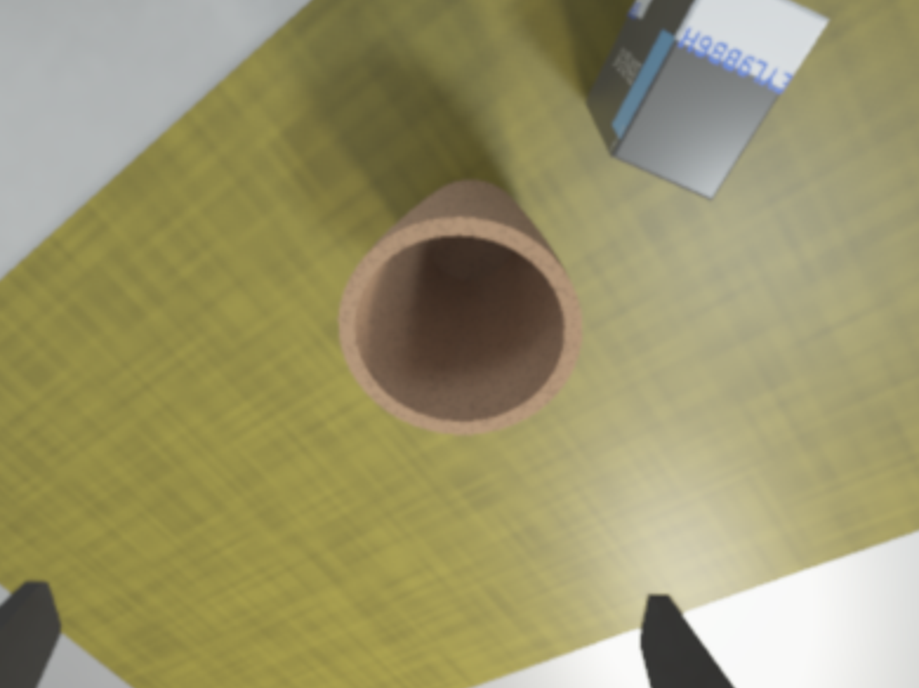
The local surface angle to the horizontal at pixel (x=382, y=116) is 0°.
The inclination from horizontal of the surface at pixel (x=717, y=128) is 0°.
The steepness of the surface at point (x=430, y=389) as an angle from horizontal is 83°.
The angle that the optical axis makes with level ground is 62°.
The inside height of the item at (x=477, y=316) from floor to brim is 7.1 cm.
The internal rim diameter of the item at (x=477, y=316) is 5.3 cm.
